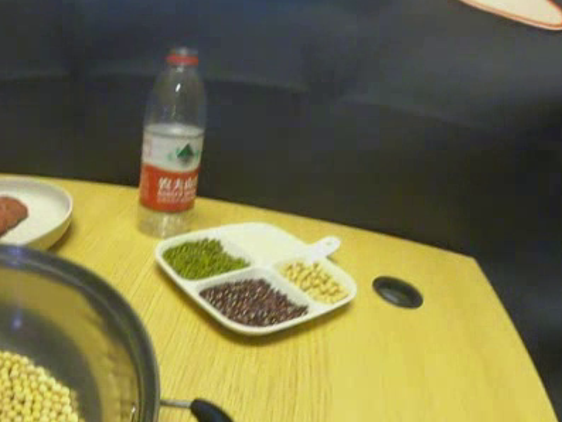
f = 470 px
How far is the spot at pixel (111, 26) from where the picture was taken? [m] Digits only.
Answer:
0.530
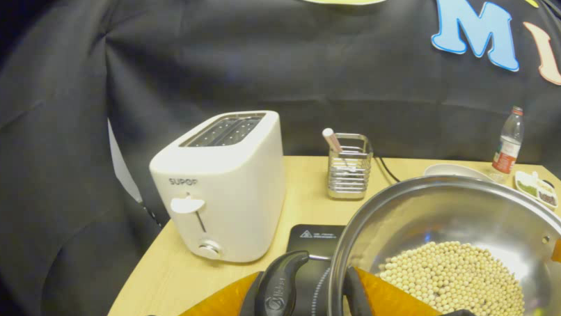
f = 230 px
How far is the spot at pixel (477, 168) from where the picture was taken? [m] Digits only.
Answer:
0.462
